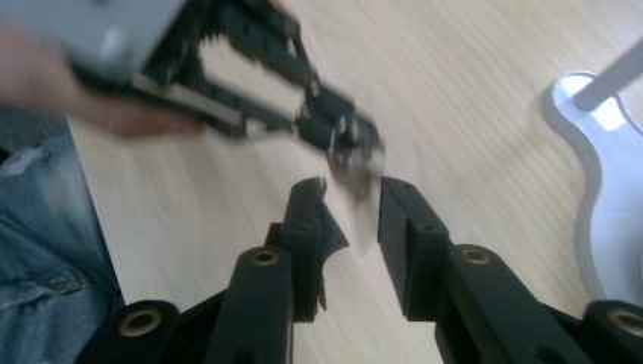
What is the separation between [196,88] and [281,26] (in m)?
0.049

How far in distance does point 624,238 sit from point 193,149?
34.1cm

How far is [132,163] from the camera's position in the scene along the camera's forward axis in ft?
0.906

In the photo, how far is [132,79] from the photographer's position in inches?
5.06

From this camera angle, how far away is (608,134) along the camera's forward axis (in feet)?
0.875

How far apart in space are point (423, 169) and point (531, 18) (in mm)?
196

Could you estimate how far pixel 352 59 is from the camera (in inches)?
12.04

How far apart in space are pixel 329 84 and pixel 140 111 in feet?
0.613

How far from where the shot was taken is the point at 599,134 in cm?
26.7

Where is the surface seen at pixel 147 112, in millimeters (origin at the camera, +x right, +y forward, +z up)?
(-77, 145, 30)

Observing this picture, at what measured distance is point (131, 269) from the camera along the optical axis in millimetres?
250

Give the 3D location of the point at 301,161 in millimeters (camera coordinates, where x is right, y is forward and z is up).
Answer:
(-17, 276, 17)

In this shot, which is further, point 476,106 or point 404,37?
point 404,37

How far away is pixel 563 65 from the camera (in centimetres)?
30.3

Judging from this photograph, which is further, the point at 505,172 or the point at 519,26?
the point at 519,26

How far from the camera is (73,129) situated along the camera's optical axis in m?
0.284

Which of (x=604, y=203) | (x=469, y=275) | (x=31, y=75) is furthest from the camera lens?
(x=604, y=203)
